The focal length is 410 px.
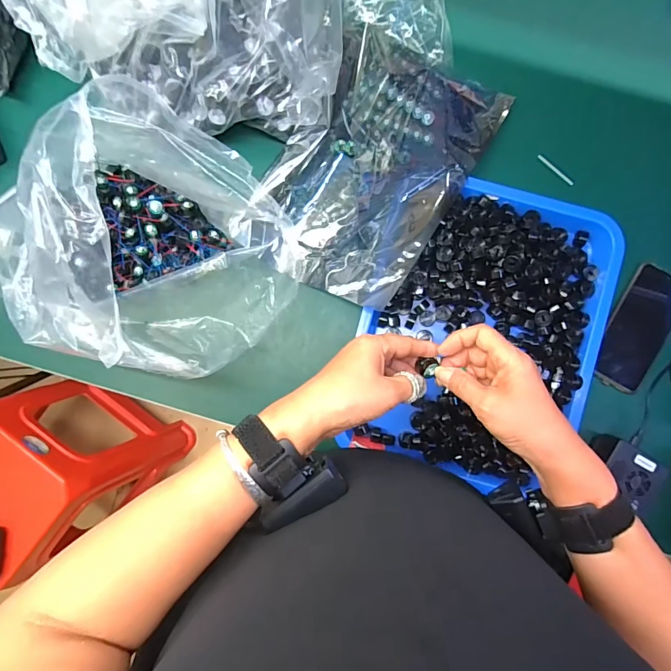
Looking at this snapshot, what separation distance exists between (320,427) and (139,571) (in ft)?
0.461

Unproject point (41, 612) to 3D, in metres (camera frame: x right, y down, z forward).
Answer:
(-0.161, 0.152, 0.224)

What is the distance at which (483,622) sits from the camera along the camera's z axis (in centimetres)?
19.8

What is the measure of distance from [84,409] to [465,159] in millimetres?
1405

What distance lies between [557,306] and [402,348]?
278 mm

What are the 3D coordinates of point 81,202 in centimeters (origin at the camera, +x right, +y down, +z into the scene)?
(-21.9, -11.4, 35.5)

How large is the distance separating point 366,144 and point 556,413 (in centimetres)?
39.3

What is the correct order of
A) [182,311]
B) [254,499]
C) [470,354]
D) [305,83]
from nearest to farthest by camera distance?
[254,499]
[470,354]
[305,83]
[182,311]

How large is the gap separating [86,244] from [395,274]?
30.8 centimetres

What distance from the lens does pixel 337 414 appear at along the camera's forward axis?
0.978 ft

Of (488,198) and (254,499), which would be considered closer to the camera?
(254,499)

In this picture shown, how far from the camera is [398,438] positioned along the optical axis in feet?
1.749

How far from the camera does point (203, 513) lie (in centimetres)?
26.7

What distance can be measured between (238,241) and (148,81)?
0.669 feet

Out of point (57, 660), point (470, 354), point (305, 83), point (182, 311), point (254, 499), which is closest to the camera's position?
point (57, 660)

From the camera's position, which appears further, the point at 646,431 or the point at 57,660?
the point at 646,431

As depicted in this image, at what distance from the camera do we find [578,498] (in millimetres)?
307

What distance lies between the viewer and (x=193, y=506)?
0.879 ft

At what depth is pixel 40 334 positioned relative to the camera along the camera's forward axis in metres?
0.477

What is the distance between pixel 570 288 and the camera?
527mm

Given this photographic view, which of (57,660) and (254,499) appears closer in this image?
(57,660)

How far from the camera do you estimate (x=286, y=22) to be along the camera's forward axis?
0.466 m

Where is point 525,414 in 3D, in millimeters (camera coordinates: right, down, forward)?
(151, 63, 320)
